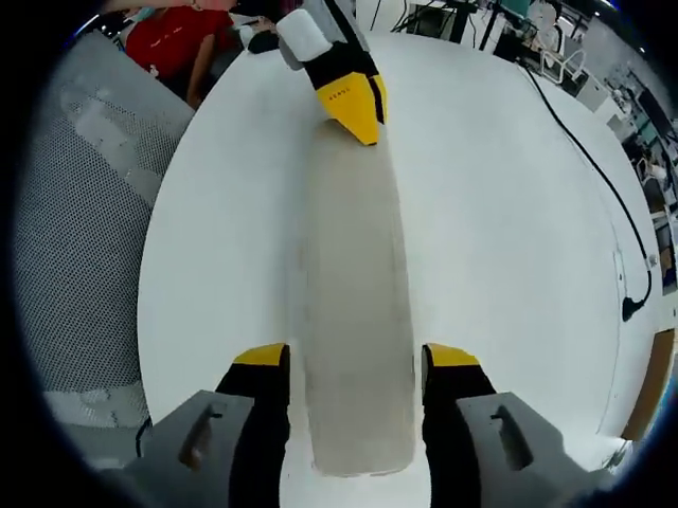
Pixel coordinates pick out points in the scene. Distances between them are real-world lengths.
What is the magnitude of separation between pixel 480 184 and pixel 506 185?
1.28 inches

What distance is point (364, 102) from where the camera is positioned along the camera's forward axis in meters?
0.117

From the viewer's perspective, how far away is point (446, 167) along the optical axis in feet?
0.548

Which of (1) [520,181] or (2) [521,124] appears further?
(2) [521,124]

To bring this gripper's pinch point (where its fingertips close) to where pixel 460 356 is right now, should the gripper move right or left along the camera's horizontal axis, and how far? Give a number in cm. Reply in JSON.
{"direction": "right", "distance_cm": 4.0}

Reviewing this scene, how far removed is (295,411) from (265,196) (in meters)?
0.158

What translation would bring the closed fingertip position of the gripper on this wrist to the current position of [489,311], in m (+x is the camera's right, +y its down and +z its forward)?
(0.088, -0.010, 0.006)

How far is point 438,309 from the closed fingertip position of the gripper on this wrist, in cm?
4.9

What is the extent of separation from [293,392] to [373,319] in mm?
78

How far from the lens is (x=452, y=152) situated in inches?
6.78

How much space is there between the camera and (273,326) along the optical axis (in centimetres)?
13.4

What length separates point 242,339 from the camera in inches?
5.15

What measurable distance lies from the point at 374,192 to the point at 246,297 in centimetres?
10.9

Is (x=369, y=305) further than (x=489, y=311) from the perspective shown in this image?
No

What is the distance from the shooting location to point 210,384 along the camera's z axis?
0.119 metres

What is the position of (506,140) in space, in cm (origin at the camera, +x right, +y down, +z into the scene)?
(17.2, -11.9, 18.1)

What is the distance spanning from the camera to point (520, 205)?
157mm

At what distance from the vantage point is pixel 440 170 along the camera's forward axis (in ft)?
0.545

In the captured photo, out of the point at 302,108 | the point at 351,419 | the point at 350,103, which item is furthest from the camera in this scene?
the point at 302,108

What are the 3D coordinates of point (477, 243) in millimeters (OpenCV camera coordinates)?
(94, -3, 148)

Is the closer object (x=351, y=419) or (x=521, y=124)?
(x=351, y=419)

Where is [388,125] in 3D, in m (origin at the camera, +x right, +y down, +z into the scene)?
(0.034, -0.113, 0.181)

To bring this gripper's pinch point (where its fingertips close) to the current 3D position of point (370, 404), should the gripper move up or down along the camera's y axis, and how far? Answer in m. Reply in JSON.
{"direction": "down", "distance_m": 0.022}

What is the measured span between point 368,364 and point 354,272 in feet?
0.153

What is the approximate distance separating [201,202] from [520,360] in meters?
0.296

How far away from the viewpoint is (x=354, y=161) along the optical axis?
0.434 feet

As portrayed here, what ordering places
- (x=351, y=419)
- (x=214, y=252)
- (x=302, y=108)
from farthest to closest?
(x=302, y=108) > (x=214, y=252) > (x=351, y=419)
